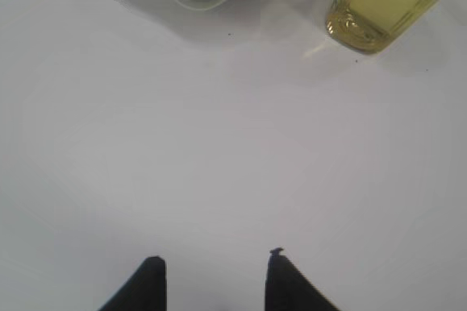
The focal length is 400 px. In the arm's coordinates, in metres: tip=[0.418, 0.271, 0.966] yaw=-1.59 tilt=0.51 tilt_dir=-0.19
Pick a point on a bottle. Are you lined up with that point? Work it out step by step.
Bottle: at (365, 24)
Going straight down, the gripper lands at: (188, 252)
Offset right in the image ≈ 0.142 m
Offset up in the image ≈ 0.191 m
Image right, in the arm's axes = (cos(yaw), sin(yaw)) = (cos(-1.59), sin(-1.59)) = (-0.019, -1.000)
Image up, in the arm's axes = (-sin(yaw), cos(yaw)) = (1.000, -0.019)
Move = offset right × image right + offset up × image up = 0.142 × (-0.019, -1.000) + 0.191 × (1.000, -0.019) = (0.188, -0.146) m
Goal = tip + move = (0.418, 0.271) + (0.188, -0.146) = (0.606, 0.125) m
Length of the move = √(0.188² + (-0.146)²) = 0.238 m
Lined up (within 0.02 m)? 0.238 ≥ 0.02, so no
